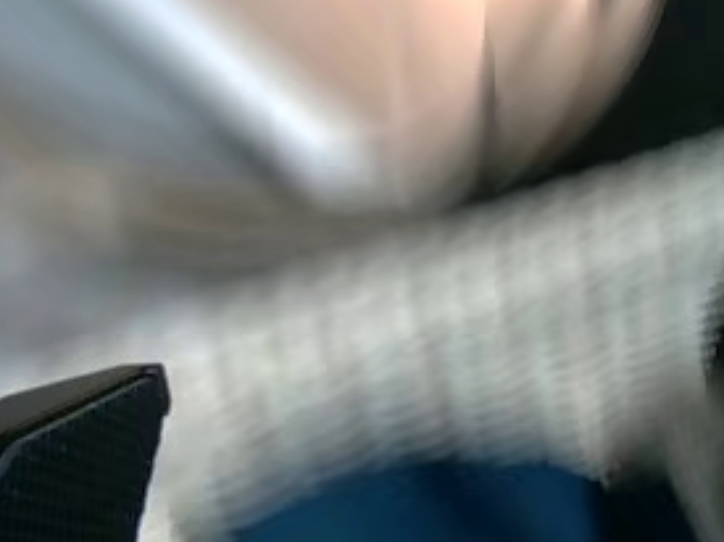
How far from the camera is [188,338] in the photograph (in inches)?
9.26

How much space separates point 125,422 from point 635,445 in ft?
0.674

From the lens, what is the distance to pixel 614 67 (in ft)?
1.009

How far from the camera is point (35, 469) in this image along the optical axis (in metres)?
0.088

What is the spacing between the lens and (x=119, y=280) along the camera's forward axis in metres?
0.318

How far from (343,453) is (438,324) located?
39mm

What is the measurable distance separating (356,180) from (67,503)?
173 millimetres

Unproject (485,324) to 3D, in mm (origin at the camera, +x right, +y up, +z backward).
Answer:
(32, -14, -260)

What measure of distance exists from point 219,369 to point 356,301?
0.116 ft

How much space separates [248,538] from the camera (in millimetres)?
222

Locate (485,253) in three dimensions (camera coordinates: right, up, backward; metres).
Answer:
(0.031, 0.004, -0.257)

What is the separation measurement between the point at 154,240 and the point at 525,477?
0.125 m

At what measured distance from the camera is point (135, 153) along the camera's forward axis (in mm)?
277

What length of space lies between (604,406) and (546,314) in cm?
3.8

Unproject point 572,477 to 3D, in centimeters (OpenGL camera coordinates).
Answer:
(5.4, -5.3, -25.8)

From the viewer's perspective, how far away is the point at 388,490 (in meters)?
0.230

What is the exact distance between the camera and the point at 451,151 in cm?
25.4

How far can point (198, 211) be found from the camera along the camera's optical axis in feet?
0.932
